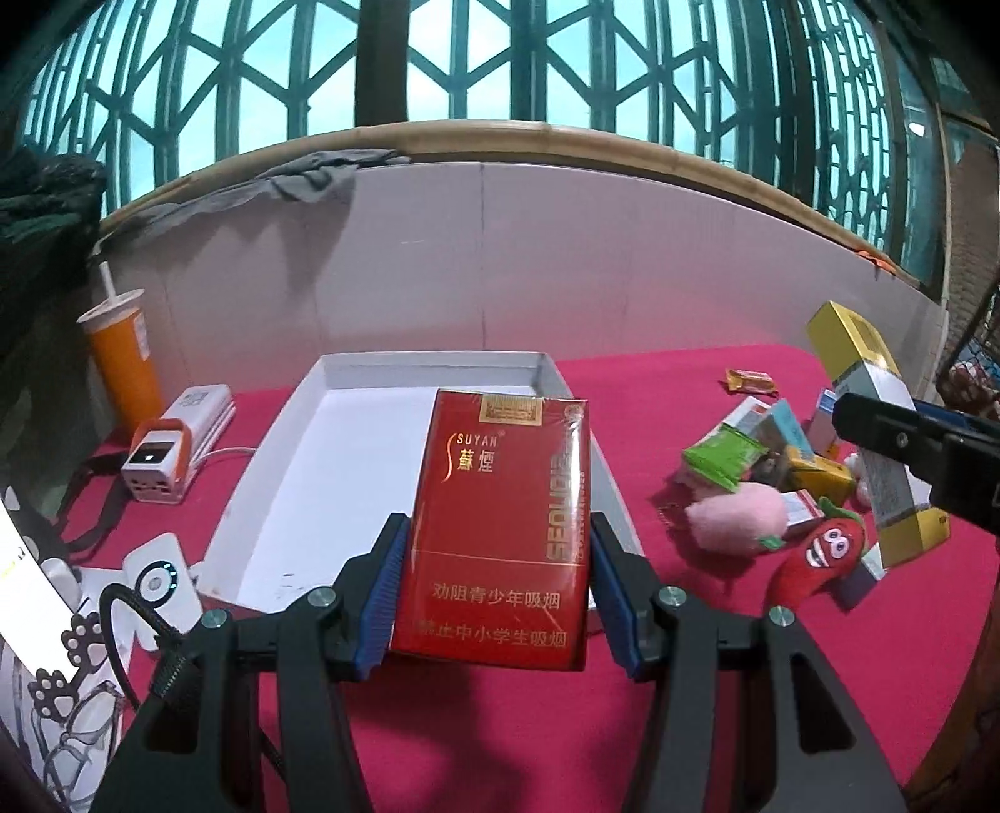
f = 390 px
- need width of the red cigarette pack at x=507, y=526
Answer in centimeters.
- about 5.0 centimeters
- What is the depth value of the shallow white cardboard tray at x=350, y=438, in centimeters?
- about 33.9 centimeters
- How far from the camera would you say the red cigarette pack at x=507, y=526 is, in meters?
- about 0.104 meters
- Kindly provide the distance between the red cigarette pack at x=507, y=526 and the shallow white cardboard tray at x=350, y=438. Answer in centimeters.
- about 27.3 centimeters
